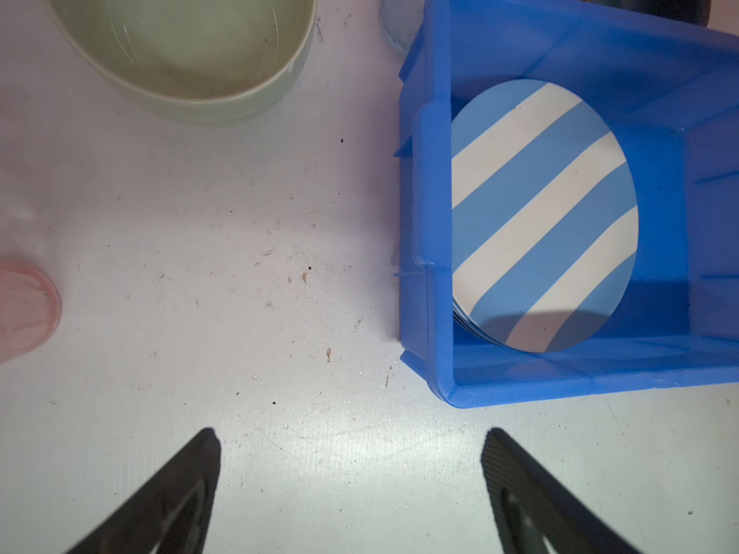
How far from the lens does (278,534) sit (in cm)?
24.7

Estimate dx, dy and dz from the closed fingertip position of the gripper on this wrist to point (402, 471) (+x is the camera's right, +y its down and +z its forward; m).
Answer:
(0.034, 0.109, 0.181)

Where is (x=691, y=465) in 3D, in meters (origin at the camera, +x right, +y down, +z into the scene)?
(0.350, 0.192, 0.362)

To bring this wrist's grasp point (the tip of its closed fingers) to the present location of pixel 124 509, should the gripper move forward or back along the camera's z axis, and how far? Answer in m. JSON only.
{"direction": "back", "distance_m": 0.033}

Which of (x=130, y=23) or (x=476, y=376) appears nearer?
(x=476, y=376)

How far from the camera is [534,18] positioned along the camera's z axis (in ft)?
0.687

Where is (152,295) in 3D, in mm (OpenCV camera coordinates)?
(-165, 13, 225)

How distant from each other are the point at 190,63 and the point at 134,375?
229 millimetres

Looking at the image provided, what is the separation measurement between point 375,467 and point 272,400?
0.105 meters

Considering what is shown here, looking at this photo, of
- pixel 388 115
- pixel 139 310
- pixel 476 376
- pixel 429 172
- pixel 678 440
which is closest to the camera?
pixel 429 172

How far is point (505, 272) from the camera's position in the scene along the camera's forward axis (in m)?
0.249

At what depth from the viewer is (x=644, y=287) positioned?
0.344 metres

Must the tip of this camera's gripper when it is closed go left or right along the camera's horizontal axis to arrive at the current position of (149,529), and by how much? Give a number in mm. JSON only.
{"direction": "left", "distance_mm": 39}

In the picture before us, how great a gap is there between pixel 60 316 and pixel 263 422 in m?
0.163

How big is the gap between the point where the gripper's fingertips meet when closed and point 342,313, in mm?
171

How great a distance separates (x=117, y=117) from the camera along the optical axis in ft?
0.725

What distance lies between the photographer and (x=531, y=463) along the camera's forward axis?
8.1 cm

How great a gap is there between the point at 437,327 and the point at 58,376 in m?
0.265

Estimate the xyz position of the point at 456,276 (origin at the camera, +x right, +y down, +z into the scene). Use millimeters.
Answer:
(64, 0, 234)

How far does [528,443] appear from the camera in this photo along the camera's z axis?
30.9 cm

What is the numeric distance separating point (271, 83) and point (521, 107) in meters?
0.195

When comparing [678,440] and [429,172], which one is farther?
[678,440]

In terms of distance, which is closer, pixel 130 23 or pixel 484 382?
pixel 484 382

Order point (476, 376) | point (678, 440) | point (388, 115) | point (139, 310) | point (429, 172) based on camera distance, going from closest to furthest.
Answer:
point (429, 172) < point (476, 376) < point (139, 310) < point (388, 115) < point (678, 440)

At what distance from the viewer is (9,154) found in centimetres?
20.3

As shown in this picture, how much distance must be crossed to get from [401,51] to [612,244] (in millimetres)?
245

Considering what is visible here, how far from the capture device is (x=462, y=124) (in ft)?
0.771
